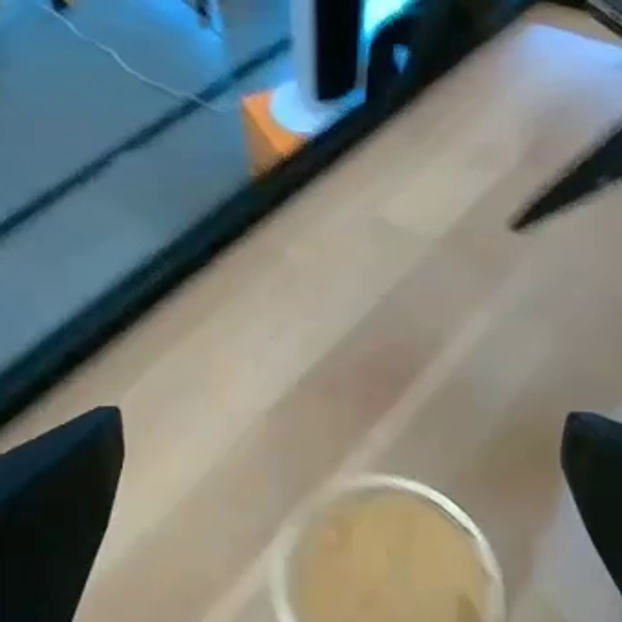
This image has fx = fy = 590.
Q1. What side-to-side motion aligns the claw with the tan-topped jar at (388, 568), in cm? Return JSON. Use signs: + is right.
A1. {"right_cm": 2.1}

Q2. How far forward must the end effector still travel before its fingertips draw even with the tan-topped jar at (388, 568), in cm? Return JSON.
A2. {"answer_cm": 3.3}

